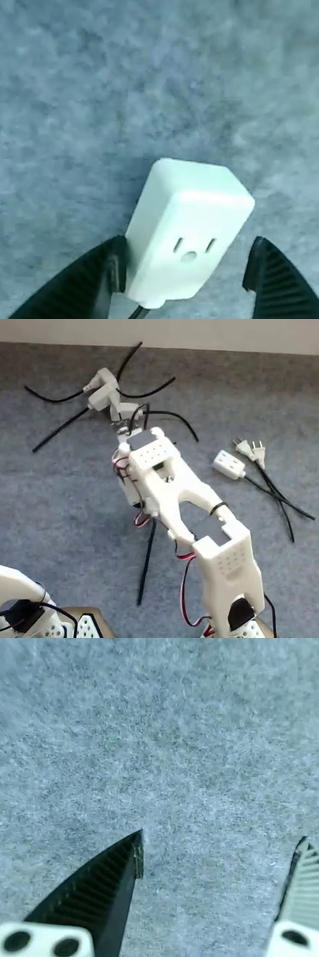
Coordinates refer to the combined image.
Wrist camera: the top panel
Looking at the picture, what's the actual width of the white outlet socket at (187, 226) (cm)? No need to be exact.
3 cm
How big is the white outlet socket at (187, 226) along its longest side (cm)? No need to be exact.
5 cm
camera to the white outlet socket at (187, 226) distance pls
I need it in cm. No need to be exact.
10 cm
